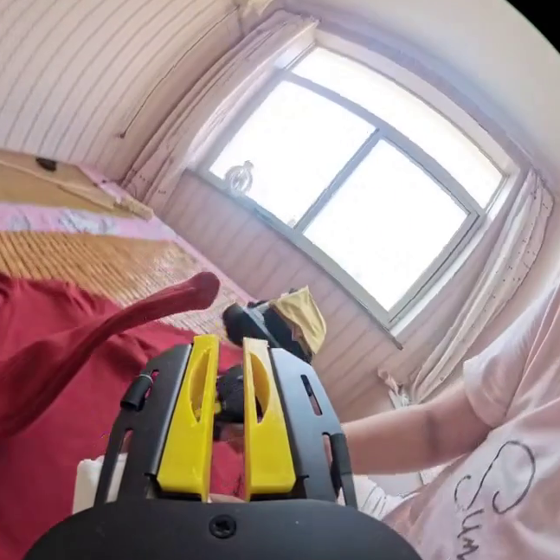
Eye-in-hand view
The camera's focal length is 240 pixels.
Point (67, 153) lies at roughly 1.11m from the camera.
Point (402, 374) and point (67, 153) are 2.84m apart.
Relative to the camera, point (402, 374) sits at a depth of 1.70m.
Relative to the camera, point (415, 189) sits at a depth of 1.74m.
